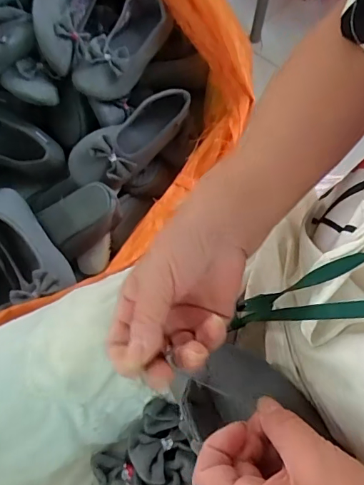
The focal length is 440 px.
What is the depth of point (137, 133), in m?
0.707
